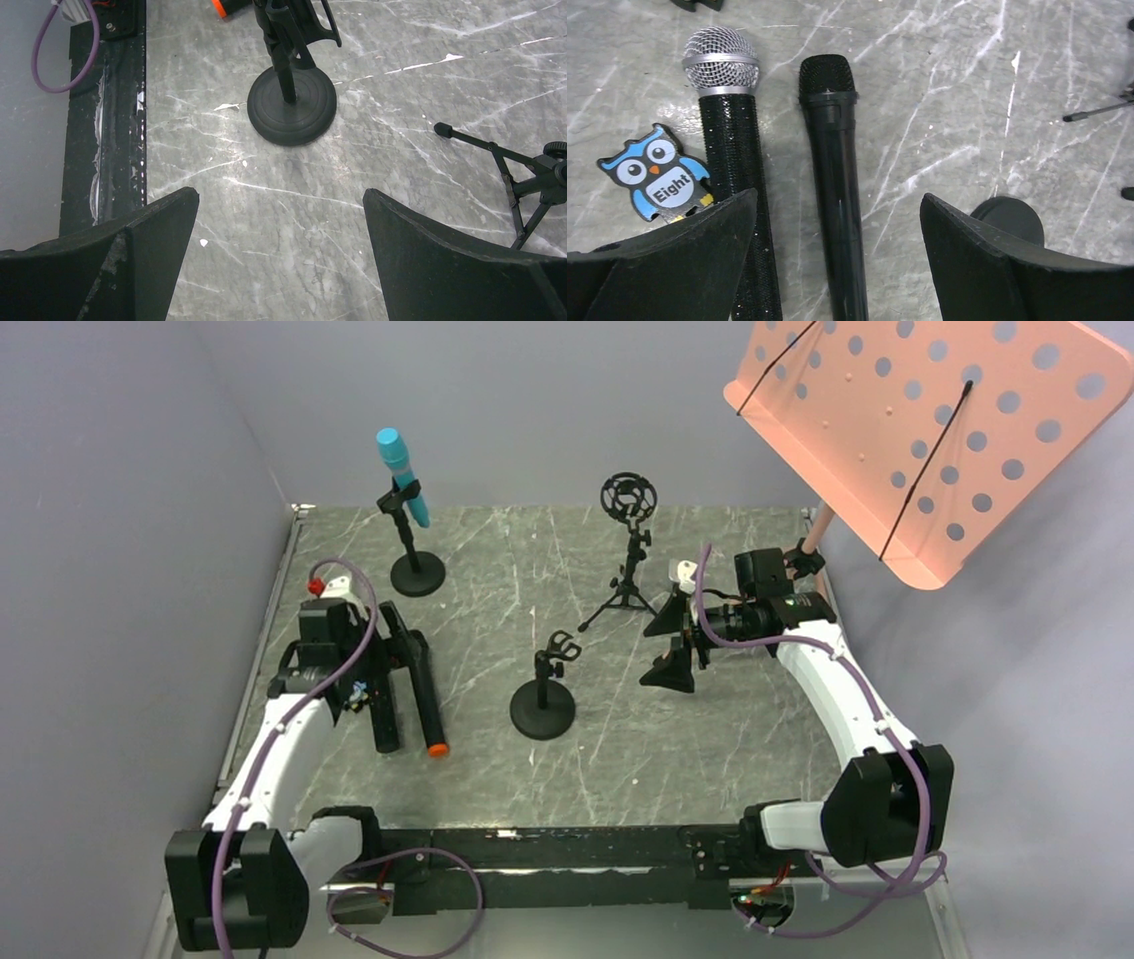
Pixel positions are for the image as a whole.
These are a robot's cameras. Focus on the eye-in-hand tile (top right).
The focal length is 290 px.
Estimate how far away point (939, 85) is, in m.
0.297
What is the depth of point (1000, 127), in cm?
32.7
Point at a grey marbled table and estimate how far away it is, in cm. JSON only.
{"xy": [981, 100], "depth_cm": 31.6}
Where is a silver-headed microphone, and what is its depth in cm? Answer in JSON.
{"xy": [730, 133], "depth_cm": 19.9}
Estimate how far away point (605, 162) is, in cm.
19.6
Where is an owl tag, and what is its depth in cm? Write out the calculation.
Location: (654, 177)
Edges: (631, 201), (686, 155)
Apparent span = √((686 − 631)² + (201 − 155)²) = 72 px
True span ≈ 4.9 cm
Distance = focal length × true span ÷ apparent span = 290 × 4.9 ÷ 72 = 19.7 cm
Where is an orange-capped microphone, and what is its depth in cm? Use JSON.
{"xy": [831, 140], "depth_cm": 22.4}
